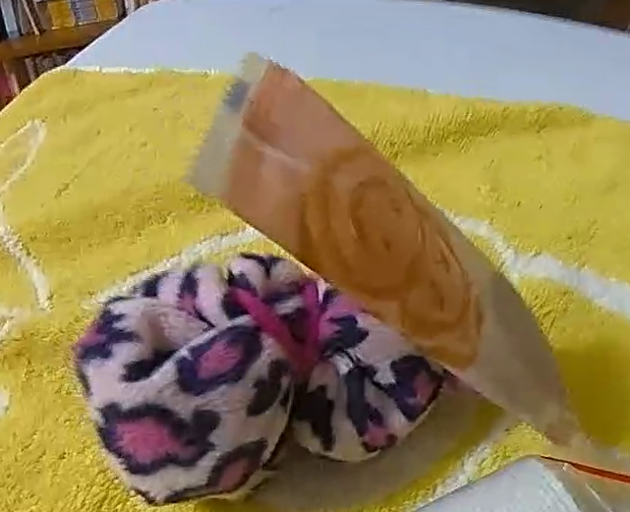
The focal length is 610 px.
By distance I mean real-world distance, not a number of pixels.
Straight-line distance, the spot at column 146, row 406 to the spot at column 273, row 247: 10cm.
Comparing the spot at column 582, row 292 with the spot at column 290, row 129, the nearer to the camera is the spot at column 290, row 129.
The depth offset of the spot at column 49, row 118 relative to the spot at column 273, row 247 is 10cm.
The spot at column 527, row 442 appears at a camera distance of 14cm.
